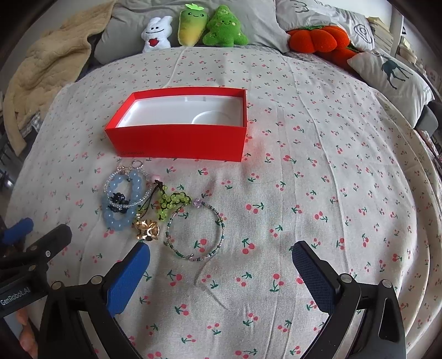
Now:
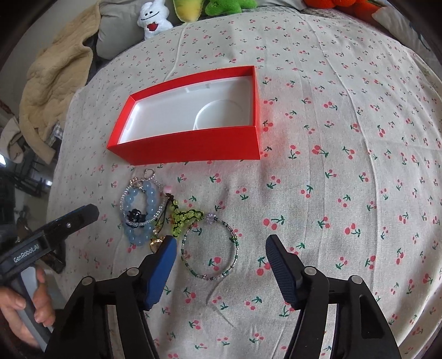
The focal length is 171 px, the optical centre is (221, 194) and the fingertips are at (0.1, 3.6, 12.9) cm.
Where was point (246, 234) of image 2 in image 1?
[230, 218]
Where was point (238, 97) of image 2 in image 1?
[229, 111]
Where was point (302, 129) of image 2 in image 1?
[275, 143]
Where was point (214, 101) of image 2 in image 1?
[209, 111]
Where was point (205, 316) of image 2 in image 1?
[194, 297]
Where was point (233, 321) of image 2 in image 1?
[224, 302]
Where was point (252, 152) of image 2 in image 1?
[235, 155]
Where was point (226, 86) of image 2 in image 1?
[219, 101]
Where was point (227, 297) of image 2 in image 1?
[217, 275]
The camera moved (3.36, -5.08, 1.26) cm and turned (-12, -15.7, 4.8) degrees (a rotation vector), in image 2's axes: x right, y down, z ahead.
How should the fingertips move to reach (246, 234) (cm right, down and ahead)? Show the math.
Match in image 1: (230, 218)
Lens distortion: small
With the camera's turn undone = (230, 218) rotated by (12, 15.7, -4.8) degrees = (279, 179)
Parallax in y = 179 − 234 = -55 px
Pixels from centre = 179 − 194 = -15 px
Depth = (focal length × move down − pixels from centre × move ahead) / parallax = (171 × (-5.08) − (-15) × 1.26) / (-55) = (-868.68 − (-18.9)) / (-55) = -849.78 / (-55) = 15.5 cm
Right of the camera ≈ 2.2 cm
Down from the camera ≈ 3.8 cm
From the fingertips = (right, down, depth) − fingertips = (2.2, 3.8, 15.5) − (0.1, 3.6, 12.9) = (2.1, 0.2, 2.6) cm
Would the fingertips close on that exact spot? no
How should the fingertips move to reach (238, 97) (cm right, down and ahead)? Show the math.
Match in image 1: (229, 111)
Lens distortion: significant, but it mostly cancels in the depth
With the camera's turn undone = (229, 111) rotated by (12, 15.7, -4.8) degrees = (272, 52)
Parallax in y = 52 − 97 = -45 px
Pixels from centre = 52 − 194 = -142 px
Depth = (focal length × move down − pixels from centre × move ahead) / parallax = (171 × (-5.08) − (-142) × 1.26) / (-45) = (-868.68 − (-178.92)) / (-45) = -689.76 / (-45) = 15.3 cm
Right of the camera ≈ 1.7 cm
Down from the camera ≈ -9.9 cm
From the fingertips = (right, down, depth) − fingertips = (1.7, -9.9, 15.3) − (0.1, 3.6, 12.9) = (1.6, -13.5, 2.4) cm
Would the fingertips close on that exact spot? no
